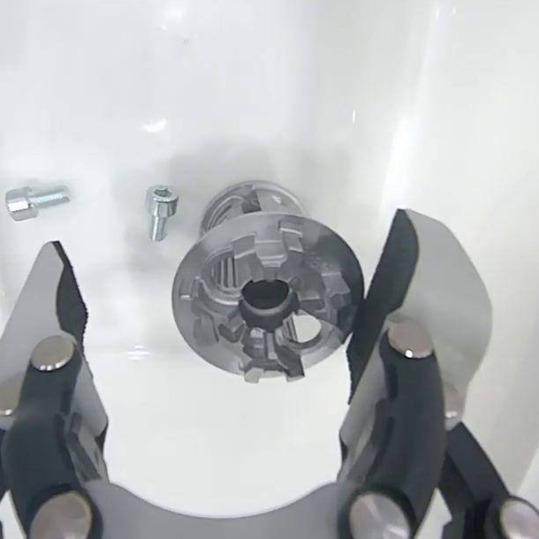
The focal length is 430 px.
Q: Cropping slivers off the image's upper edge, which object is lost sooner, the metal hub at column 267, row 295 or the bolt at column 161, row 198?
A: the bolt
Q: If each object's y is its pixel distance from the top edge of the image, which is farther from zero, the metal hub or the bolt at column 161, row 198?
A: the metal hub
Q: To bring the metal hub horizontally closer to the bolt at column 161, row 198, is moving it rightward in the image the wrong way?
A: yes
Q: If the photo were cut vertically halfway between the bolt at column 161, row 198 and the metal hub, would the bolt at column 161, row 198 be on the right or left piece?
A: left
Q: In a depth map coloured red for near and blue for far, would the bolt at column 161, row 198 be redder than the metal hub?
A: no
